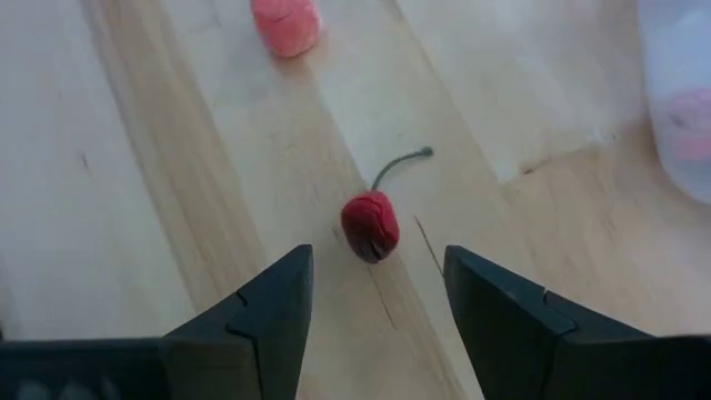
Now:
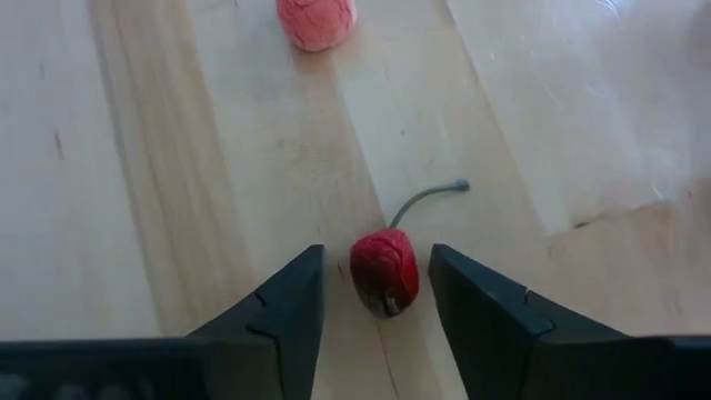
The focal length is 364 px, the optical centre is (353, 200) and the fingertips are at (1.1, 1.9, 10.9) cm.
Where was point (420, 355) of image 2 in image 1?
[406, 284]
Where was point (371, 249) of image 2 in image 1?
[357, 207]
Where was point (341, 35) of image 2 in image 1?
[311, 40]
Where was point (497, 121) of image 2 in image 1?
[449, 96]
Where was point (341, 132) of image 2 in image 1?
[322, 121]
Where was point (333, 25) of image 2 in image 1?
[304, 33]
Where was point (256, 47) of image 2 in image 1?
[241, 58]
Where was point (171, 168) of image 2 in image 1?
[183, 167]
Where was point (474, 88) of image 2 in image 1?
[427, 70]
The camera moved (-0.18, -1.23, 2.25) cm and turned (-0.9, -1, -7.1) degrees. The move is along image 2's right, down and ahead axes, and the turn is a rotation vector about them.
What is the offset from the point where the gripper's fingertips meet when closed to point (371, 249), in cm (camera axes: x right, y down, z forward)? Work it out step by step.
Same point in image 1: (357, 207)
Lens distortion: small
Corrected for the turn = (357, 207) rotated by (0.9, 1, 7.1) degrees = (363, 202)
Parallax in y = 202 - 249 = -47 px
Pixels from centre = 202 - 200 = 2 px
Depth = (focal length * move down - pixels from centre * move ahead) / parallax = (364 * (-1.23) - 2 * 2.25) / (-47) = (-447.72 - 4.5) / (-47) = -452.22 / (-47) = 9.6 cm
Right of the camera = (x - centre x) * depth / focal length = (371 - 353) * 9.6 / 364 = 0.5 cm
Down from the camera = (y - centre y) * depth / focal length = (249 - 200) * 9.6 / 364 = 1.3 cm
Offset = (right, down, depth) - fingertips = (0.5, 1.3, 9.6) - (1.1, 1.9, 10.9) = (-0.6, -0.6, -1.3) cm
Would the fingertips close on that exact spot? yes
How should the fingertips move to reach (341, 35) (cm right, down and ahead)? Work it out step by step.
Same point in image 1: (311, 40)
Lens distortion: small
Corrected for the turn = (311, 40) rotated by (0.9, 1, 7.1) degrees = (338, 30)
Parallax in y = 30 - 35 = -5 px, too small to triangulate
Depth ≈ 11.8 cm
Right of the camera = (x - centre x) * depth / focal length = (341 - 353) * 11.8 / 364 = -0.4 cm
Down from the camera = (y - centre y) * depth / focal length = (35 - 200) * 11.8 / 364 = -5.3 cm
Offset = (right, down, depth) - fingertips = (-0.4, -5.3, 11.8) - (1.1, 1.9, 10.9) = (-1.5, -7.2, 0.9) cm
Would the fingertips close on that exact spot? no
